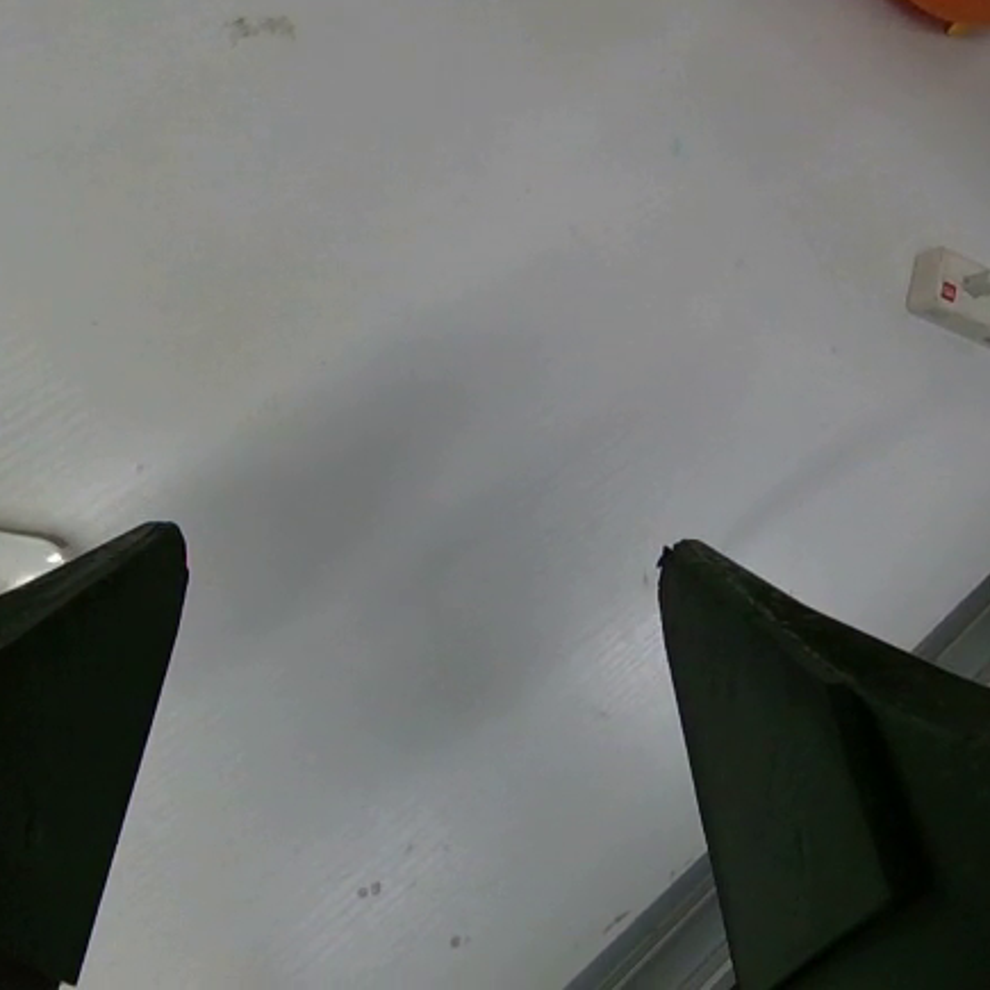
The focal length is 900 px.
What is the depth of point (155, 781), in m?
0.32
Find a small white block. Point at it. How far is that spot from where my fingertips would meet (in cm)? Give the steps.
Where the fingertips would meet: pixel (416, 552), depth ≈ 14.9 cm
Small white block: pixel (957, 294), depth ≈ 42.4 cm
Forward = object depth − fingertip depth = 42.4 − 14.9 = 27.5 cm
Right of the fingertips ≈ 24.7 cm
Down from the fingertips ≈ -9.2 cm
Total distance = √(forward² + right² + down²) = √(27.5² + 24.7² + (-9.2)²) = 38.1 cm
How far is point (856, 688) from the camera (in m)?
0.08
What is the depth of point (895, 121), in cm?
44.3
